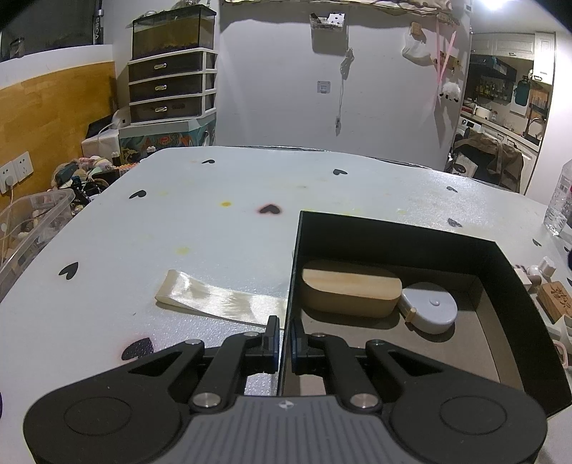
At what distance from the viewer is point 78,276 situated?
0.752 feet

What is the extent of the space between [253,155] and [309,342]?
486 mm

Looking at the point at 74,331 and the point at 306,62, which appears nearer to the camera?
the point at 74,331

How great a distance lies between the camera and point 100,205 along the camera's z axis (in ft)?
1.140

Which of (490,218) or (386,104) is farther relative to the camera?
(386,104)

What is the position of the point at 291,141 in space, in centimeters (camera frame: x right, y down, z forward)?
(2.6, -54.4, 112.8)

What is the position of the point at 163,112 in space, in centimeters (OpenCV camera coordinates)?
(-47.5, -57.8, 84.2)

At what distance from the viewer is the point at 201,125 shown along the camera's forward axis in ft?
3.000

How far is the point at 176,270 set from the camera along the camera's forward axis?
232mm

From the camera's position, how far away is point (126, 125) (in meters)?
0.901

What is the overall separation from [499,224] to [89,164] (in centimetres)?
124.2

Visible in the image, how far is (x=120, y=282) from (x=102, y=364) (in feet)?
0.308

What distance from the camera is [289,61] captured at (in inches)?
35.35

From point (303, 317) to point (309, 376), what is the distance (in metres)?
0.053

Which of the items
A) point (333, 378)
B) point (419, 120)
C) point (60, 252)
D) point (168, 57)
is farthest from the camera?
point (419, 120)

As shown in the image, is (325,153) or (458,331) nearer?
(458,331)

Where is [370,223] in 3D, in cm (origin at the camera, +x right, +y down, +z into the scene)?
(6.9, -3.1, 20.9)

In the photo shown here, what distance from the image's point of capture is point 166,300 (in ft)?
0.698

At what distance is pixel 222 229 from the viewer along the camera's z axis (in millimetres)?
308

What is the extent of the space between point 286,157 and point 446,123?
0.996 meters

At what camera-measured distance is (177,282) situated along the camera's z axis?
22.3 centimetres

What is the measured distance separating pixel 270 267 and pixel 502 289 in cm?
22.7

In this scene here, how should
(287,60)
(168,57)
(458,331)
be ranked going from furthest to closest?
(287,60) > (168,57) > (458,331)
